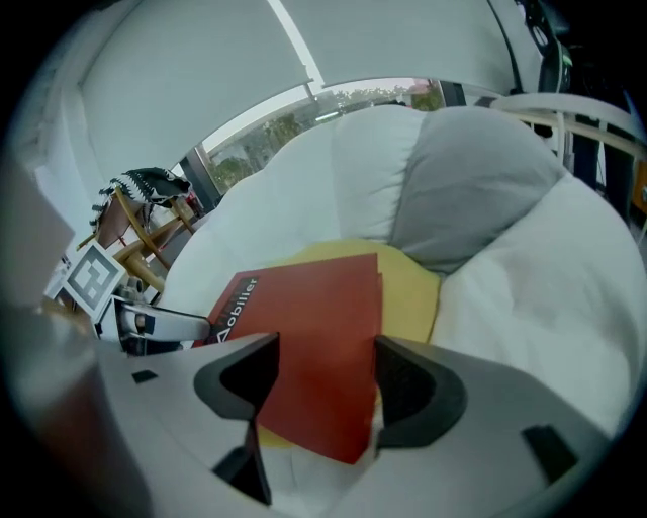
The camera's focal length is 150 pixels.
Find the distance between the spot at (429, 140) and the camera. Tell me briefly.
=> Maybe 190 mm.
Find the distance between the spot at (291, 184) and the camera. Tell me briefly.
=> Maybe 384 mm.
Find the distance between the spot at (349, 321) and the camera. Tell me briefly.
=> Maybe 102 mm.
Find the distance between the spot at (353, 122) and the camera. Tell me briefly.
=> Maybe 301 mm.
